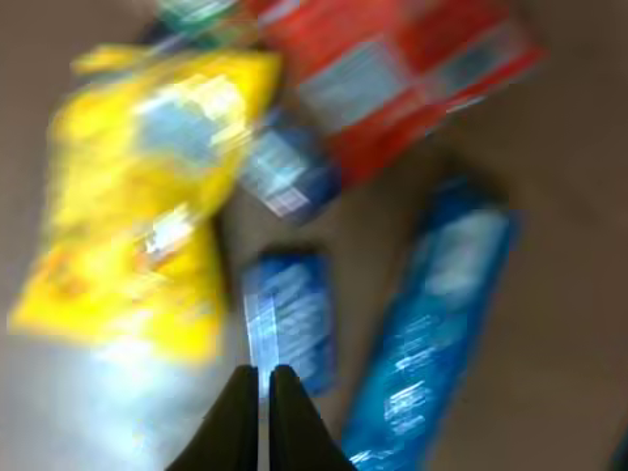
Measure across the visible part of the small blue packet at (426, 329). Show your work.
Actual size ≈ 4.6 cm
Endpoints: (387, 314), (474, 348)
Apparent size = sqrt((474 - 387)^2 + (348 - 314)^2) = 93 px
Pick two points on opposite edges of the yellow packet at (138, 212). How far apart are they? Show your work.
Actual size ≈ 15.6 cm
Endpoints: (109, 347), (173, 56)
Apparent size = sqrt((173 - 109)^2 + (347 - 56)^2) = 298 px
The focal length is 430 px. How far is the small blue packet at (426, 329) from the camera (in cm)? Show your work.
Distance from the camera = focal length * actual size / apparent size = 430 * 4.6 / 93 = 21.3 cm
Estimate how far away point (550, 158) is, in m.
0.247
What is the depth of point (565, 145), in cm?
24.6
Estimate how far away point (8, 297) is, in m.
0.255
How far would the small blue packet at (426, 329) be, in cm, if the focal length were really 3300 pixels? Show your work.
Distance from the camera = focal length * actual size / apparent size = 3300 * 4.6 / 93 = 163.2 cm
